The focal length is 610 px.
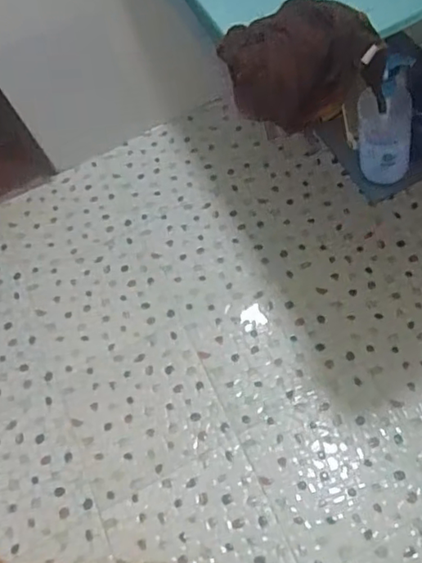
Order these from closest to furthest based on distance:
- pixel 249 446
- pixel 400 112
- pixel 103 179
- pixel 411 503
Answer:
1. pixel 400 112
2. pixel 411 503
3. pixel 249 446
4. pixel 103 179

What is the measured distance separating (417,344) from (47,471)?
2.638 ft

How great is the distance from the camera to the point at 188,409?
4.321ft

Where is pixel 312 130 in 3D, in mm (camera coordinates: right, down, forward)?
(268, -398, 1563)

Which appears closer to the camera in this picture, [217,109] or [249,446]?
[249,446]

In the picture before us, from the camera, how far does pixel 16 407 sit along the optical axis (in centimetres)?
139.6

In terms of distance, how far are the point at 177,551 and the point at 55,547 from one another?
0.766 feet

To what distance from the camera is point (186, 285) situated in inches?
58.15

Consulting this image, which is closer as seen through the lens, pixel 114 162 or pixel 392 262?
pixel 392 262

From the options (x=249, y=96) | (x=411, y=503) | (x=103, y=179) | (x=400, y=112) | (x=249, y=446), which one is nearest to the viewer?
(x=249, y=96)

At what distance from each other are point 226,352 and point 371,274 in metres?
0.379

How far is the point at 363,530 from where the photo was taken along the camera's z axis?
1.146 metres

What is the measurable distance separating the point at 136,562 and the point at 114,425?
0.262 meters

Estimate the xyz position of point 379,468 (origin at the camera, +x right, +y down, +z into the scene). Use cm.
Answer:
(32.7, 36.0, 119.2)

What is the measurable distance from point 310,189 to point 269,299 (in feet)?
1.080

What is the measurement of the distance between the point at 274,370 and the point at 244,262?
0.286 meters

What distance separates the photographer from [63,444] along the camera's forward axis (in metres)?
1.330

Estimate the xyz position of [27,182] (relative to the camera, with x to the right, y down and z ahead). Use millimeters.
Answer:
(-496, -275, 1707)

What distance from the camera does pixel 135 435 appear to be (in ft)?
4.295

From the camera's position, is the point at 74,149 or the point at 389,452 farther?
the point at 74,149

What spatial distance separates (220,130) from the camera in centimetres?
175.6

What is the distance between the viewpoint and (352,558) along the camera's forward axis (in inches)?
44.37

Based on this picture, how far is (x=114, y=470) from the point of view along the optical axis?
1283 millimetres
